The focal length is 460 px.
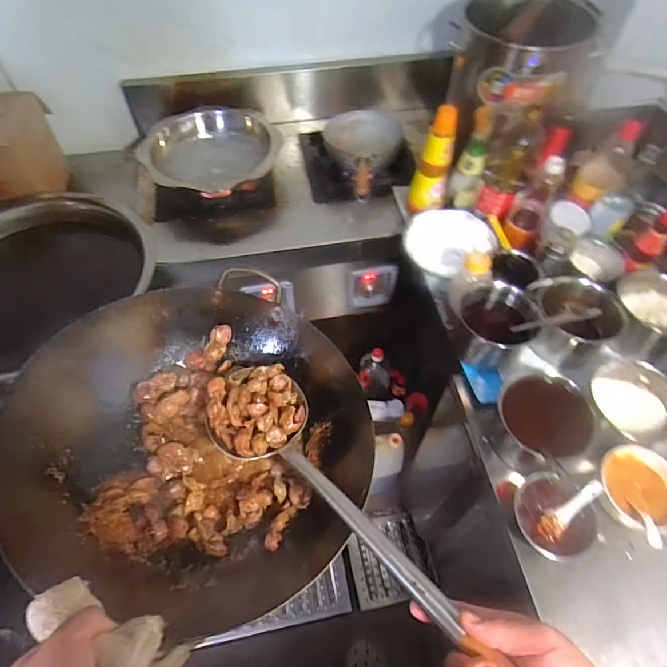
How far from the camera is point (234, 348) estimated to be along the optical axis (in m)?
0.70

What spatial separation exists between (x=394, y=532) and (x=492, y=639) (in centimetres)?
123.8

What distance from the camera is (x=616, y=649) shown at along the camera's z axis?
2.207ft

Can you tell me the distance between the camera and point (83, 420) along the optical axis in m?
0.58

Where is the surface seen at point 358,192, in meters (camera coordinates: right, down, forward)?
(0.056, -0.322, 1.042)

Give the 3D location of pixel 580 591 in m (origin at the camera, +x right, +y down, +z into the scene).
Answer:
(0.375, 0.392, 0.697)

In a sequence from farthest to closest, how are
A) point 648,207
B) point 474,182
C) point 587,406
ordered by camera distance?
point 648,207
point 474,182
point 587,406

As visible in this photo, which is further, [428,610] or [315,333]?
[315,333]

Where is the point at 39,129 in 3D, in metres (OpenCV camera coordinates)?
(-0.733, -0.508, 1.140)

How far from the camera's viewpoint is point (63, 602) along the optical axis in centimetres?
38.3

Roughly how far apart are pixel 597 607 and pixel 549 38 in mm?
1251

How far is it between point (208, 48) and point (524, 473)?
4.628 ft

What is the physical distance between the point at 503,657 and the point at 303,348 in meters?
0.44

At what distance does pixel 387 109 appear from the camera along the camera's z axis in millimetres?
1421

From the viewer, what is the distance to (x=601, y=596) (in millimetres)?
693

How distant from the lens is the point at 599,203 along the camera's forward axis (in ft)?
3.36

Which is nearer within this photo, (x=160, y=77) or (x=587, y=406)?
(x=587, y=406)

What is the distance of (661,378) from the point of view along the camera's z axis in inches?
31.71

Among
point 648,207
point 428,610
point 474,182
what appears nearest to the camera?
point 428,610

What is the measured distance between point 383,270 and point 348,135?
38.4 centimetres

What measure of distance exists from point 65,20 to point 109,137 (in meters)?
0.29

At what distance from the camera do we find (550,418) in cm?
77.9
